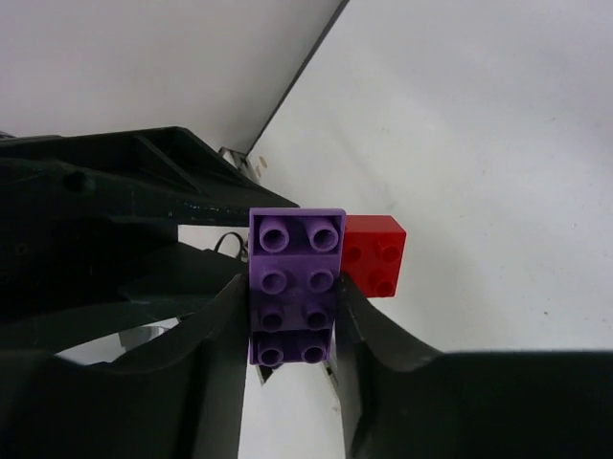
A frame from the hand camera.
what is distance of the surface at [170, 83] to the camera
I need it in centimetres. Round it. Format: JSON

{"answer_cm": 60}

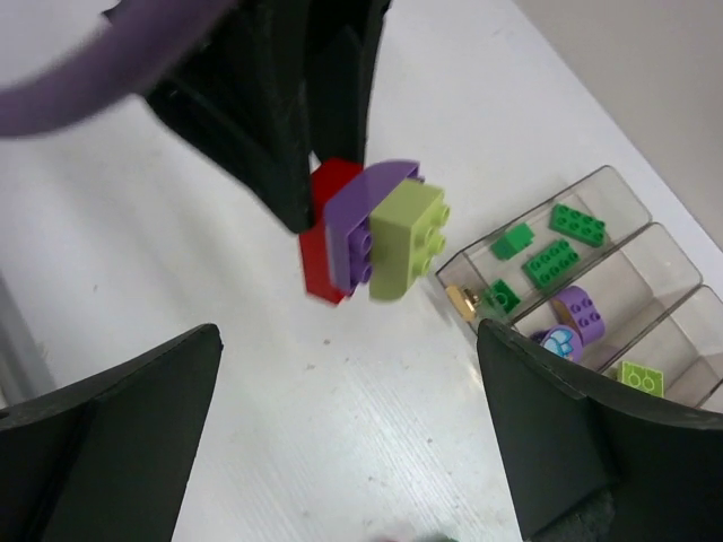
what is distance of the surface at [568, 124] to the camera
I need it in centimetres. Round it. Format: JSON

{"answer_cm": 57}

